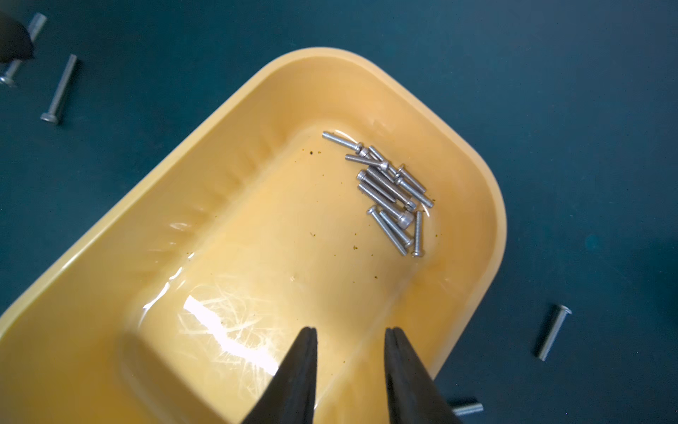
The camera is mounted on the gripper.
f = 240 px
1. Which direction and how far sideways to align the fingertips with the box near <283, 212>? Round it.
5 cm left
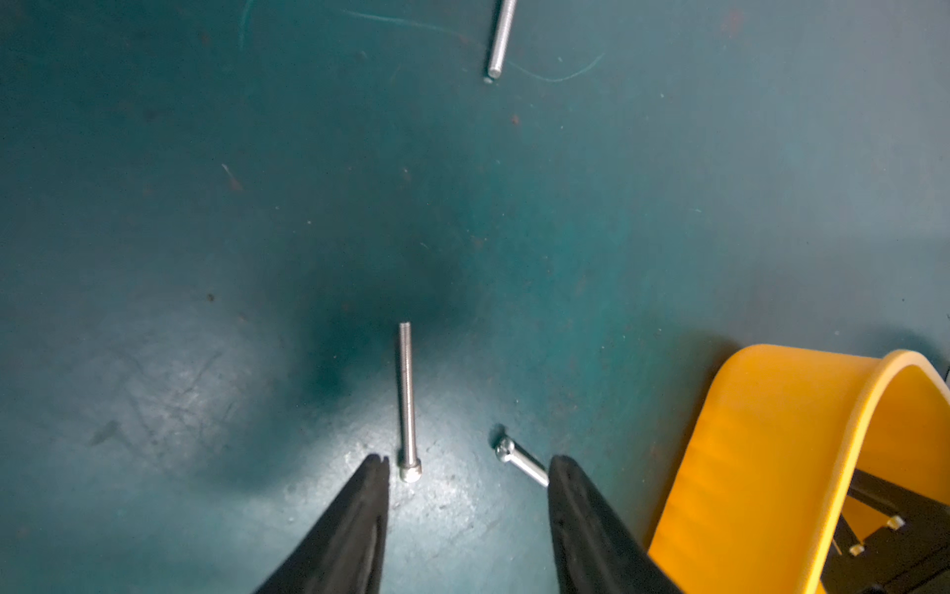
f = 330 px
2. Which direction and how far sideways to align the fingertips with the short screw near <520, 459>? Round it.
2 cm right
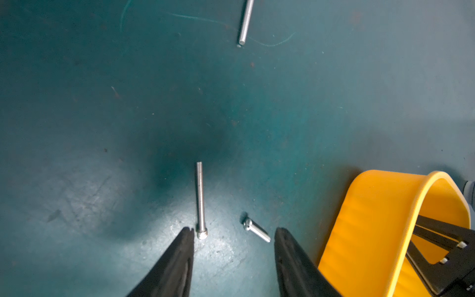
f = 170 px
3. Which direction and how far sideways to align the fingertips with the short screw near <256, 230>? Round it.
2 cm right
